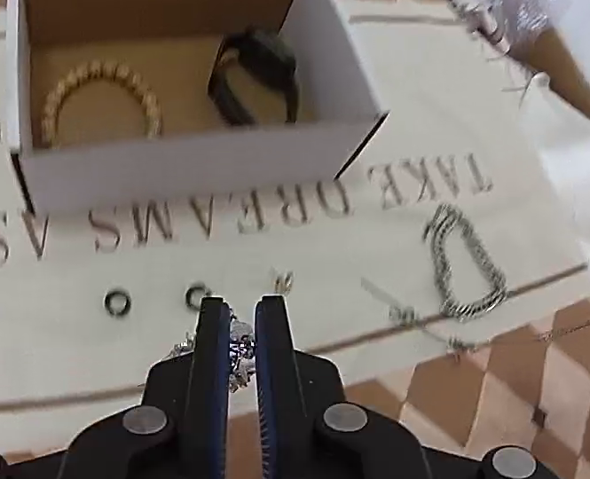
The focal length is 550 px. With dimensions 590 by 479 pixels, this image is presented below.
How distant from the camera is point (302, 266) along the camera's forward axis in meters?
0.30

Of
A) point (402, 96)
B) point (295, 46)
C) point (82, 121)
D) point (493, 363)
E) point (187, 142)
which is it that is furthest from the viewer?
point (402, 96)

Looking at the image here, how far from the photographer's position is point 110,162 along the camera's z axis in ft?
0.76

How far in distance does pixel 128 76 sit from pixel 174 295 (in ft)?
0.44

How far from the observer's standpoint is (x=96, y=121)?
11.47 inches

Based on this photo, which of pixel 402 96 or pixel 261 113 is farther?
pixel 402 96

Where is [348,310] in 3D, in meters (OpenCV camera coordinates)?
(0.030, 0.040, 0.301)

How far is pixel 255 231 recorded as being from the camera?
11.83 inches

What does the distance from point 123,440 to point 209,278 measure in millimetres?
208

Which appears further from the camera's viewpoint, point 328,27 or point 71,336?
point 328,27

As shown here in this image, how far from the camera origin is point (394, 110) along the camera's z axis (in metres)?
0.36

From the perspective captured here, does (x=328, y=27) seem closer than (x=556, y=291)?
Yes

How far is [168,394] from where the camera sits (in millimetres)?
94

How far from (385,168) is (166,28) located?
0.17 m

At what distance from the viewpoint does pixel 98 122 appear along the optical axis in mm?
291

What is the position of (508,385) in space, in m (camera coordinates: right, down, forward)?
(0.135, 0.094, 0.316)

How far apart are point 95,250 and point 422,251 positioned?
19.1 cm

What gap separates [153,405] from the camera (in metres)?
0.09

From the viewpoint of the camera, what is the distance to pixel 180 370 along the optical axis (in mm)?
100

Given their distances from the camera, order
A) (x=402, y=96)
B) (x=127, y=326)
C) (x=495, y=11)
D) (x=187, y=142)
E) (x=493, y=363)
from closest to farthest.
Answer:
(x=187, y=142), (x=127, y=326), (x=493, y=363), (x=402, y=96), (x=495, y=11)

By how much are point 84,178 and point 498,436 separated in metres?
0.27

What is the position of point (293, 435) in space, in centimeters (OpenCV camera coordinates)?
(0.0, 3.2, 8.5)

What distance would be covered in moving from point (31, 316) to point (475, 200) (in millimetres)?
283
